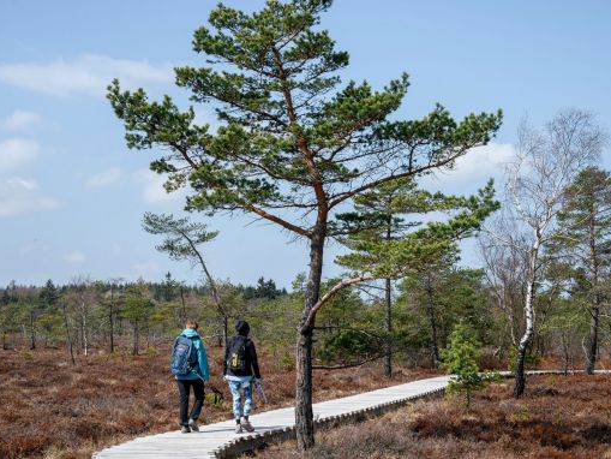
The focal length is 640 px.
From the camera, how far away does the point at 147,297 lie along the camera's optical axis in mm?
62257

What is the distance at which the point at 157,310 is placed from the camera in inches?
2659

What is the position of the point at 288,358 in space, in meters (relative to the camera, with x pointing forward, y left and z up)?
(34.54, 0.90, -6.95)

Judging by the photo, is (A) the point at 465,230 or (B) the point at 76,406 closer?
(A) the point at 465,230

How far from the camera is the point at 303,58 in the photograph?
37.5ft

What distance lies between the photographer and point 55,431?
13775 millimetres

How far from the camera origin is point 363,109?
33.6 ft

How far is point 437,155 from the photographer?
1152cm

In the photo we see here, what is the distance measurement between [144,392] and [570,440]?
14642 millimetres

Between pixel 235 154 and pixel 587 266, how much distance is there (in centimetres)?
2582

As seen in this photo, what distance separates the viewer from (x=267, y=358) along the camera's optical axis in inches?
1657

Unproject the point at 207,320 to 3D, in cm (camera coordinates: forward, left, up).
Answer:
(6830, 1047, -964)

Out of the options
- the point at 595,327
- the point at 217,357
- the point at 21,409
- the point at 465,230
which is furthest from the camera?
the point at 217,357

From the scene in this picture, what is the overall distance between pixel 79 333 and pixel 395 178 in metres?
68.4

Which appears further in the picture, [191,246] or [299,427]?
[191,246]

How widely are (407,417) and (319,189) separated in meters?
7.40

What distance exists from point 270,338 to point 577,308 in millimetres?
20027

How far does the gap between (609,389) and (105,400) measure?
58.8 ft

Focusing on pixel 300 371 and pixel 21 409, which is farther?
pixel 21 409

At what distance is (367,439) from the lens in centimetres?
1192

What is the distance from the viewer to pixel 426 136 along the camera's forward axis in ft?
36.8

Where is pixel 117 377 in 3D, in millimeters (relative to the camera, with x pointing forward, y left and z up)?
(29169, 8552, -6728)

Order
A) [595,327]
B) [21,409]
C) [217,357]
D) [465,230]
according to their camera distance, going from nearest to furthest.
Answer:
[465,230] < [21,409] < [595,327] < [217,357]
